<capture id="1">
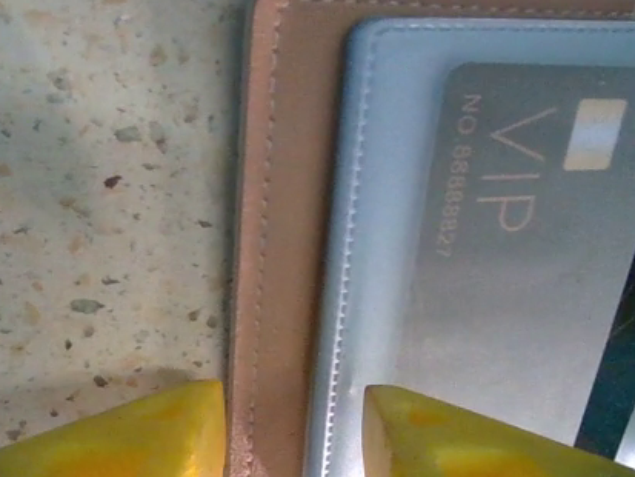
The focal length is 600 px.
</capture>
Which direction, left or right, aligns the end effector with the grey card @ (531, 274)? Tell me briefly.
Should be right.
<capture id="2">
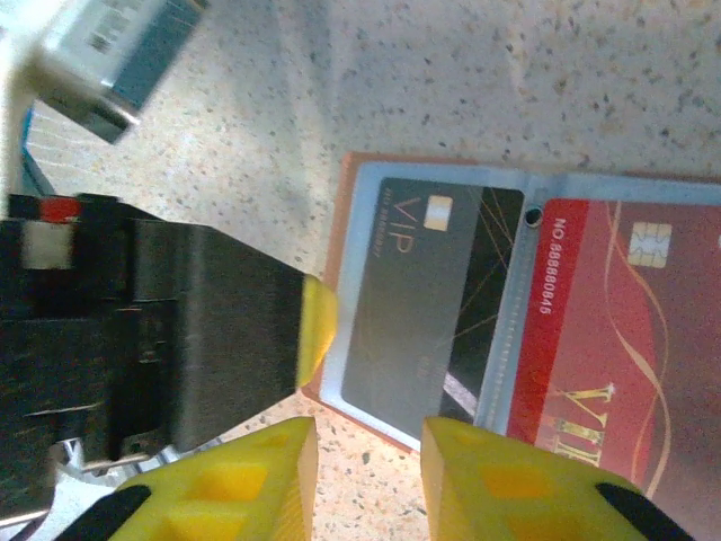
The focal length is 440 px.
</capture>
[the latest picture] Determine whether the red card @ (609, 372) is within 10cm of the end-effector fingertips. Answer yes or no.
Yes.
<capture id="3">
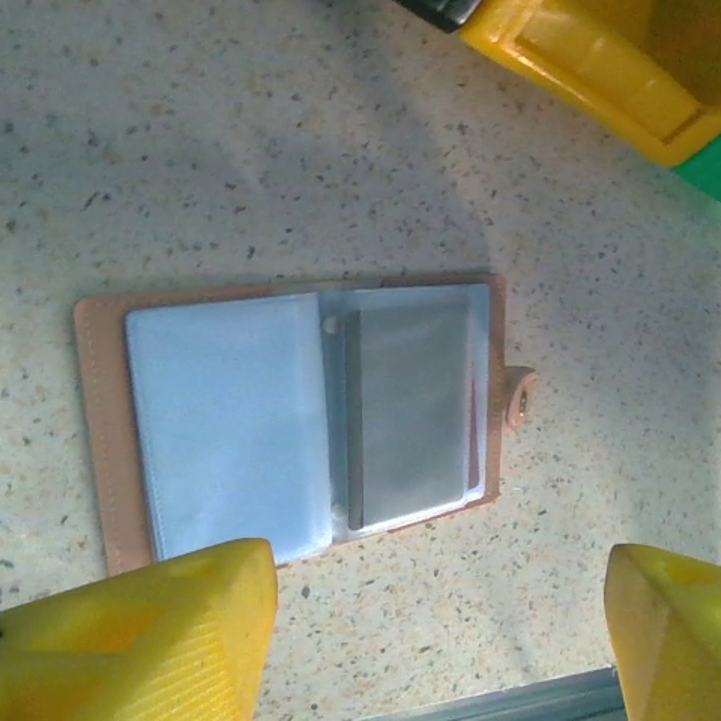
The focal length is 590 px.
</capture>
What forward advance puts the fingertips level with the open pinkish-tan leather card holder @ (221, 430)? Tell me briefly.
Something like 9.4cm.
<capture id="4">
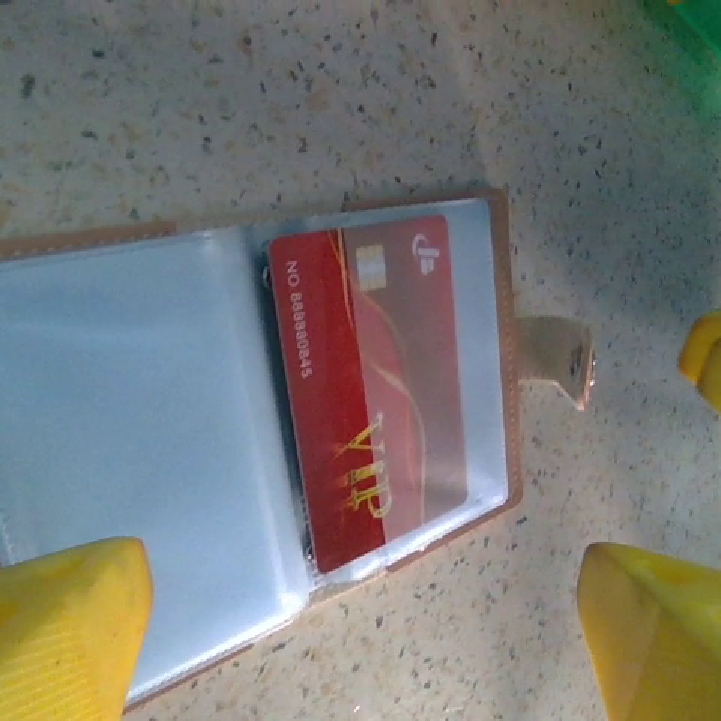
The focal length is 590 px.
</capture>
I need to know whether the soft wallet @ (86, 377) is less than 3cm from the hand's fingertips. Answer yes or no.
No.
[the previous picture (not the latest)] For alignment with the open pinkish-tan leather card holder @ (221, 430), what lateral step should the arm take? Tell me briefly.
Around 7.3cm to the left.
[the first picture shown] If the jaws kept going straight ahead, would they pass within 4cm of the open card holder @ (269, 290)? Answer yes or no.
Yes.
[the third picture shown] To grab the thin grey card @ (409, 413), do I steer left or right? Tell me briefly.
My answer: left.
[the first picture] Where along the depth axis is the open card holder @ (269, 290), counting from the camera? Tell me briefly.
Somewhere near 9.0cm.
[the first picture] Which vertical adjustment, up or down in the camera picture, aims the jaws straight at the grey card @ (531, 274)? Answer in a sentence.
I'd say up.
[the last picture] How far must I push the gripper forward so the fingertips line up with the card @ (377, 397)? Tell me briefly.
About 6.3cm along the axis.
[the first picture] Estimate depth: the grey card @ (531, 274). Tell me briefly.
About 9.9cm from the camera.
